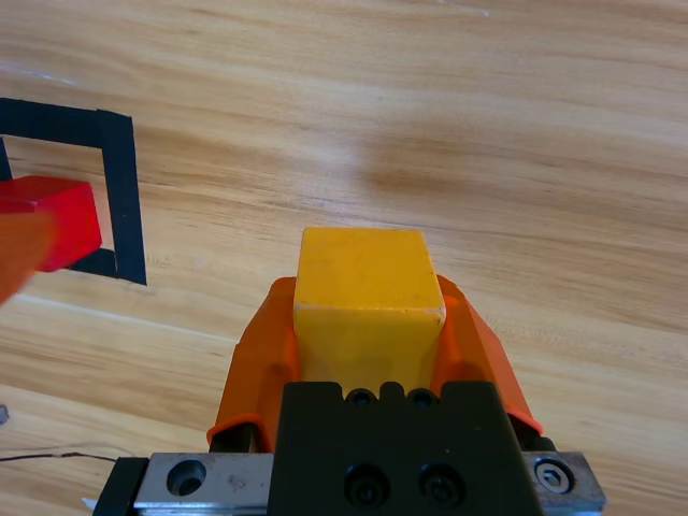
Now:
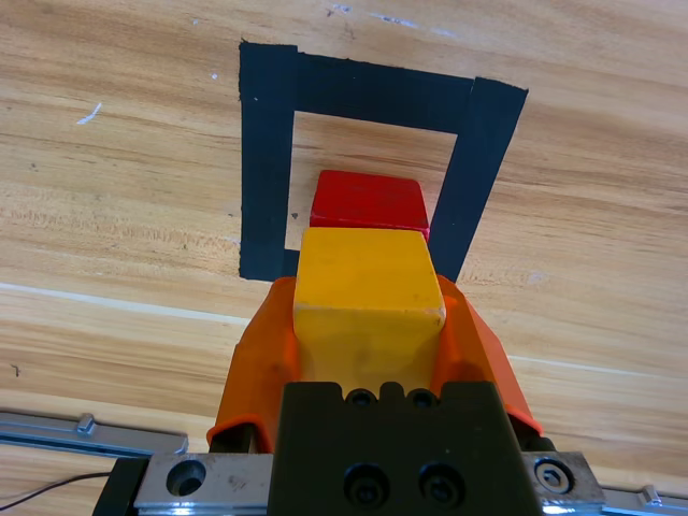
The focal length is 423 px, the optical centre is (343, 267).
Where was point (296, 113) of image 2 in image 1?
[3, 135]
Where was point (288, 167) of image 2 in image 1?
[9, 172]
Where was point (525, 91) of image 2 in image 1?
[129, 119]
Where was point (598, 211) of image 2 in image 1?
[215, 205]
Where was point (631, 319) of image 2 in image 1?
hidden
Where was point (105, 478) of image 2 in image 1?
out of view
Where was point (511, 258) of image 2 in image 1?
[174, 244]
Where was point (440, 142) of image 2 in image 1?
[92, 154]
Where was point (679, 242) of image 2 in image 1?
[286, 232]
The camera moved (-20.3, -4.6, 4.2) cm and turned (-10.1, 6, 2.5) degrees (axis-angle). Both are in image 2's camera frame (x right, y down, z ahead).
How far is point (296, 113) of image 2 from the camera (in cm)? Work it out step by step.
Match in image 1: (3, 135)
Lens distortion: small
With the camera's turn undone = (3, 135) rotated by (10.1, -6, -2.5) degrees = (-117, 48)
Shift in x = -117 - 296 = -413 px
Pixels from centre = -117 - 343 = -460 px
Depth = (focal length × move right - pixels from centre × move ahead) / shift = (423 × (-20.3) - (-460) × 4.2) / (-413) = (-8586.9 - (-1932)) / (-413) = -6654.9 / (-413) = 16.1 cm
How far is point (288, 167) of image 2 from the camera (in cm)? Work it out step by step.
Match in image 1: (9, 172)
Lens distortion: small
With the camera's turn undone = (9, 172) rotated by (10.1, -6, -2.5) degrees = (-100, 94)
Shift in x = -100 - 288 = -388 px
Pixels from centre = -100 - 343 = -443 px
Depth = (focal length × move right - pixels from centre × move ahead) / shift = (423 × (-20.3) - (-443) × 4.2) / (-388) = (-8586.9 - (-1860.6)) / (-388) = -6726.3 / (-388) = 17.3 cm
